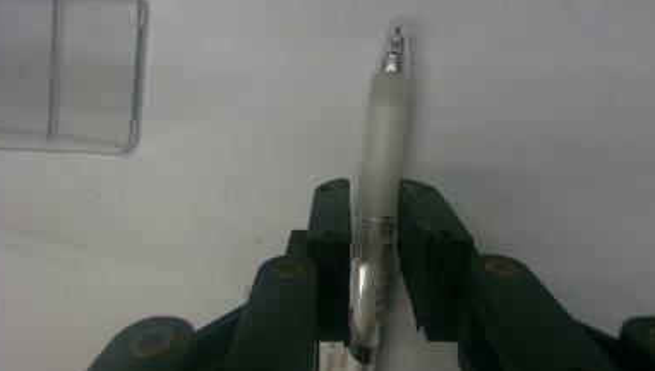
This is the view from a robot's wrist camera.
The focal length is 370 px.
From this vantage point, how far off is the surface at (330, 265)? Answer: 74 millimeters
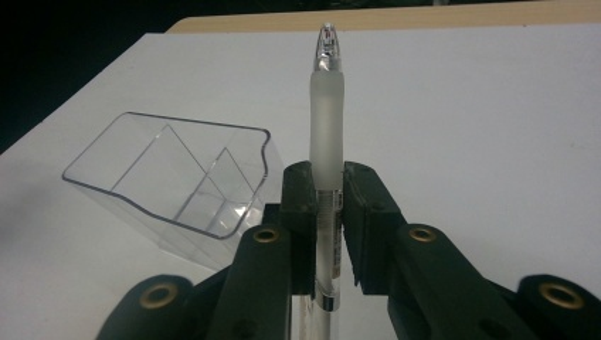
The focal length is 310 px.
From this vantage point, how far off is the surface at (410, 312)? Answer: 64 millimeters
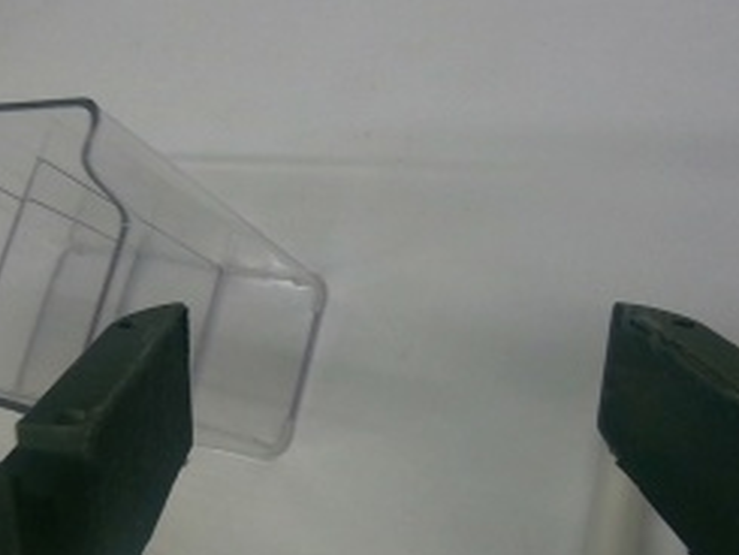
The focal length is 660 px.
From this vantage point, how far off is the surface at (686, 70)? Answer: 188 millimeters
